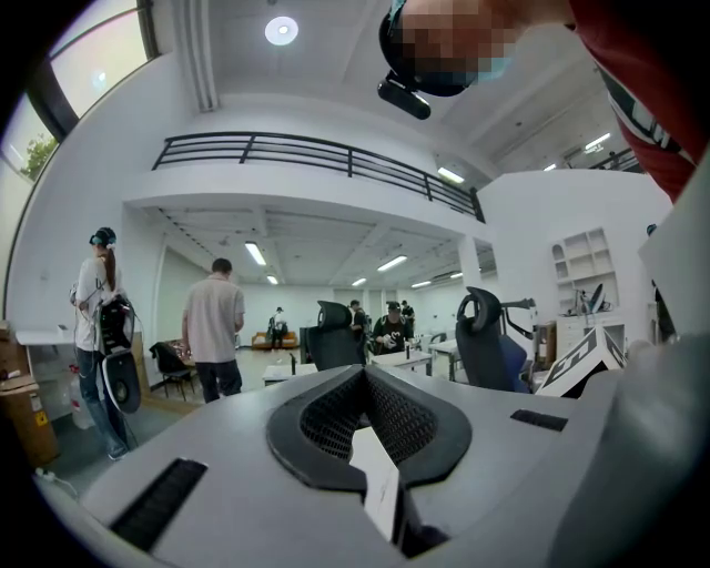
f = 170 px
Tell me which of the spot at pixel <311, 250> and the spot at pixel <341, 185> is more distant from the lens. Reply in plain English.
The spot at pixel <311, 250> lies farther out.
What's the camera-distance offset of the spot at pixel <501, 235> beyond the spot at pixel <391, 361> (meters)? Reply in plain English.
by 0.72 m
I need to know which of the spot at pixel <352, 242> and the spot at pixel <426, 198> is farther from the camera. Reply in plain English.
The spot at pixel <352, 242> is the farther one.
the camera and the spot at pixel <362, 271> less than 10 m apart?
Yes.
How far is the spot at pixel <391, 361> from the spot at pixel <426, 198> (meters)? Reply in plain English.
roughly 2.76 m
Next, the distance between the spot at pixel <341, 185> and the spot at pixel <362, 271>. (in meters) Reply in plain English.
Around 3.59 m.
